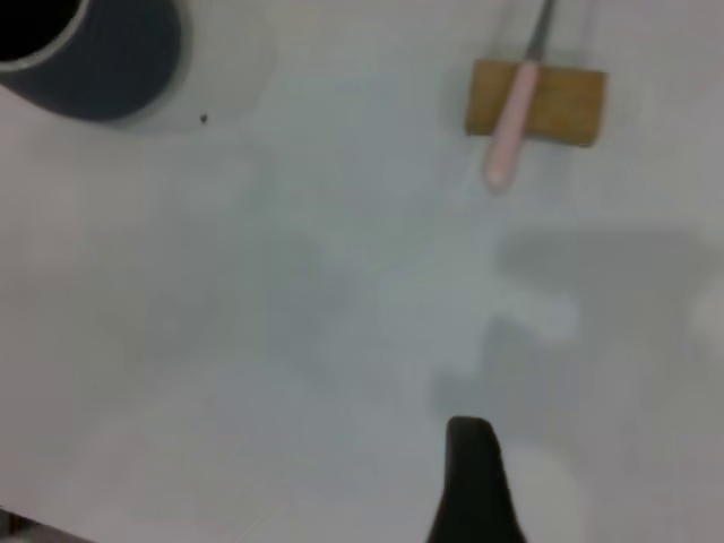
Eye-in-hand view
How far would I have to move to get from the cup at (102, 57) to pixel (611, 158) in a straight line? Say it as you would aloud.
Twenty-five centimetres

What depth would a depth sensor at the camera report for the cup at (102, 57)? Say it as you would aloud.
Thirty-two centimetres

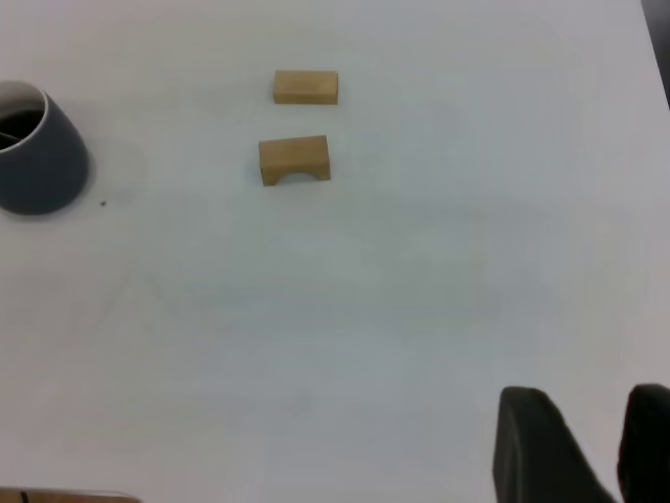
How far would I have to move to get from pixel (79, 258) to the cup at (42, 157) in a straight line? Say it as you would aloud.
Nine centimetres

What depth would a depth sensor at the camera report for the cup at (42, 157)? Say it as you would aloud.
Fifty-two centimetres

